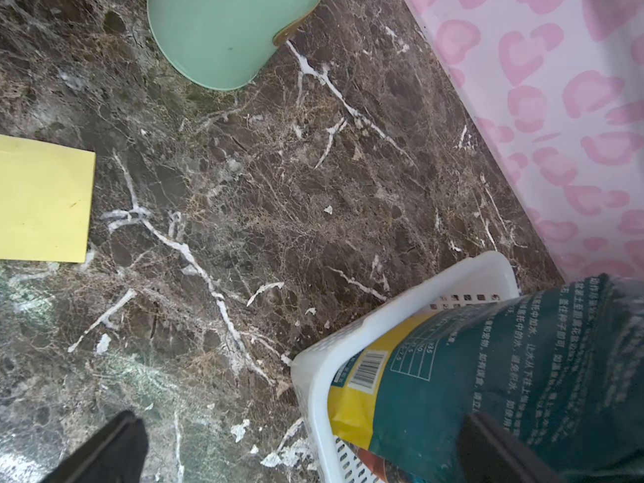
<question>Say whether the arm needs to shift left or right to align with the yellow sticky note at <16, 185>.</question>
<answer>left</answer>
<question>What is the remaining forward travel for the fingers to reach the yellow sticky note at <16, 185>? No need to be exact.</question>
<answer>15 centimeters</answer>
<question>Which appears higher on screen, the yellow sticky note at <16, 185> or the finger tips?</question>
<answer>the yellow sticky note at <16, 185></answer>
